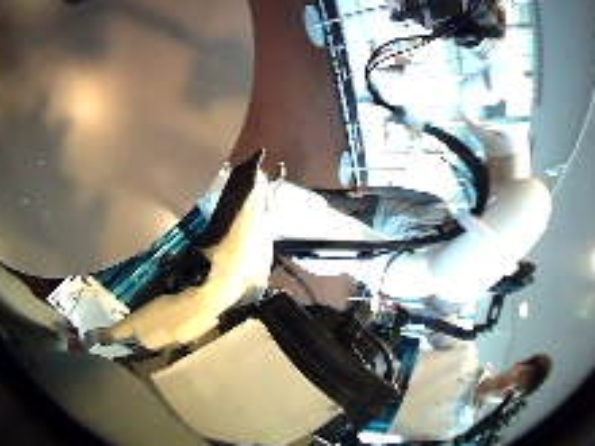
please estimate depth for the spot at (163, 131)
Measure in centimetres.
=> 33.2 centimetres
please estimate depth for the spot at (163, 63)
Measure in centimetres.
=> 26.9 centimetres
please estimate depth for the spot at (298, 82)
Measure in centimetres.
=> 181.9 centimetres
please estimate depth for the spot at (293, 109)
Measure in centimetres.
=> 185.5 centimetres
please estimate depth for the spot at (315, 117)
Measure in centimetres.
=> 224.0 centimetres
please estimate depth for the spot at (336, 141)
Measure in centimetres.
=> 288.3 centimetres
